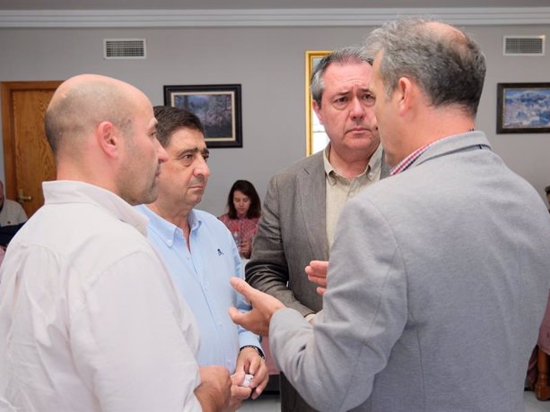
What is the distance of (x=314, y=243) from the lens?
1662 mm

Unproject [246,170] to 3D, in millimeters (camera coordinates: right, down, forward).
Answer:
(-360, -444, 6933)

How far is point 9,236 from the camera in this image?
5506 mm

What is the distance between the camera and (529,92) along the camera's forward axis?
22.9 feet

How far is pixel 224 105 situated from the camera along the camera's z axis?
6.80 m

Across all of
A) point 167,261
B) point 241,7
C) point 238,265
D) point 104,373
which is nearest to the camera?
point 104,373

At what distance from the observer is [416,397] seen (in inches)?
38.4

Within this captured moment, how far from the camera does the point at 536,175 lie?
7.06 metres

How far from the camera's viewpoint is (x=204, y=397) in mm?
1094

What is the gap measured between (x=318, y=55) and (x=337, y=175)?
553cm

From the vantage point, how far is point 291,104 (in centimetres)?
687

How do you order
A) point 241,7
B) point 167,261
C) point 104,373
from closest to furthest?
point 104,373, point 167,261, point 241,7

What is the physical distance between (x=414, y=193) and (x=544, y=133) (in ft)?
22.7

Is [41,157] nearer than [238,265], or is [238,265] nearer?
[238,265]

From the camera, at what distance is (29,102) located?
22.1 feet

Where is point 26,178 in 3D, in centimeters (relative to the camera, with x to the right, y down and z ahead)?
(-306, -34, 676)

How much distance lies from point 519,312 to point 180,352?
61cm

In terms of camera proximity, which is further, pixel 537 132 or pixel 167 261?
pixel 537 132

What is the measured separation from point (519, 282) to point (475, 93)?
1.16ft

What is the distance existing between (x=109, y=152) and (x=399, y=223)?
58 centimetres

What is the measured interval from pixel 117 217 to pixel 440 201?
2.00 ft

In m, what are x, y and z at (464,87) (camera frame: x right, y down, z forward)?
(0.34, -0.22, 1.01)

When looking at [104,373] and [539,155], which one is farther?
[539,155]
